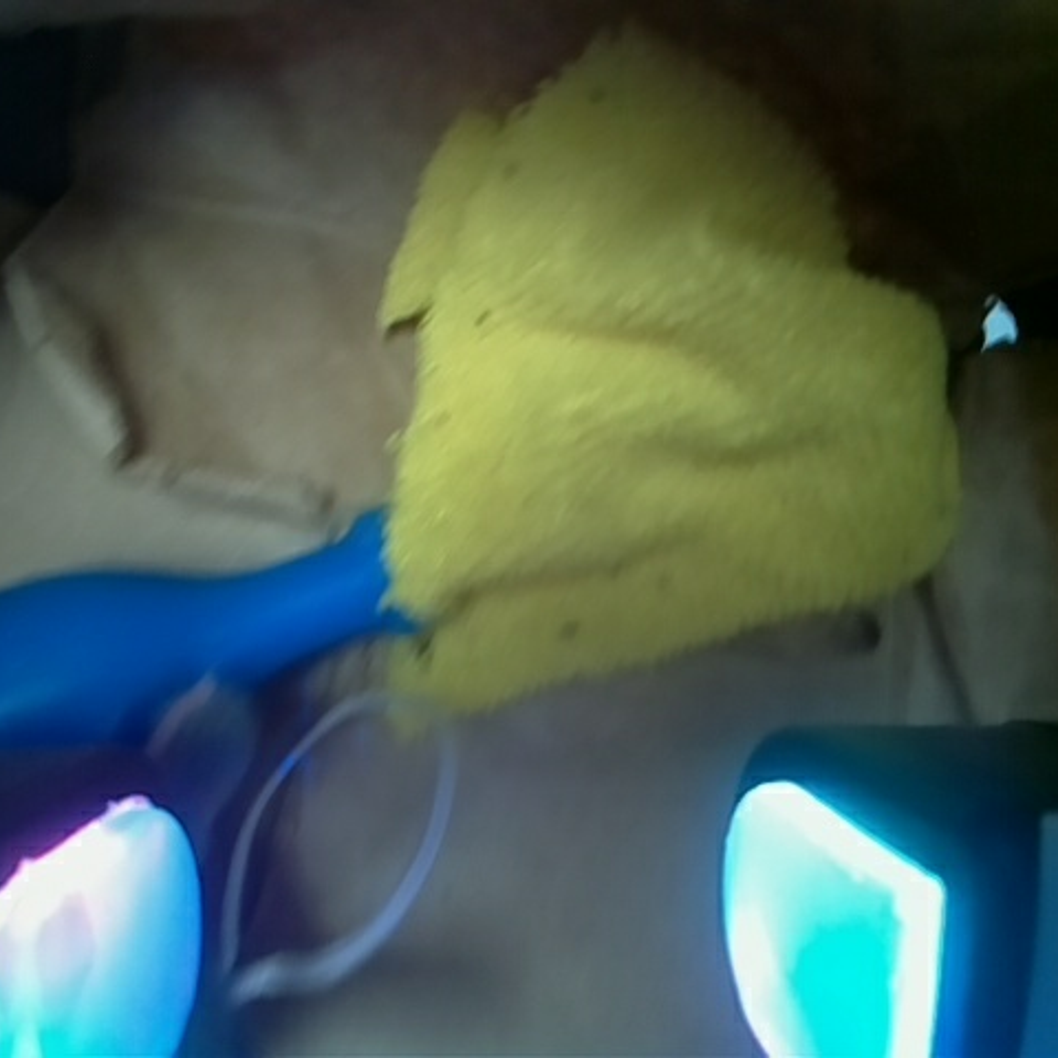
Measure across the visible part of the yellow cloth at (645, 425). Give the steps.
True size ≈ 7.3 cm
Edge pixels: (553, 84), (703, 640)
Size in pixels = √((703 - 553)² + (640 - 84)²) = 576 px
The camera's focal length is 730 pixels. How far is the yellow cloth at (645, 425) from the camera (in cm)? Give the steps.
Distance = focal length · true size / size in pixels = 730 · 7.3 / 576 = 9.3 cm
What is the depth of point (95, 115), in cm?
11.1
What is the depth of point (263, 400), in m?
0.113
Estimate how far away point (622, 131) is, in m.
0.082
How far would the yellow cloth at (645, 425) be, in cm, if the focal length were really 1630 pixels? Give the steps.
Distance = focal length · true size / size in pixels = 1630 · 7.3 / 576 = 20.7 cm
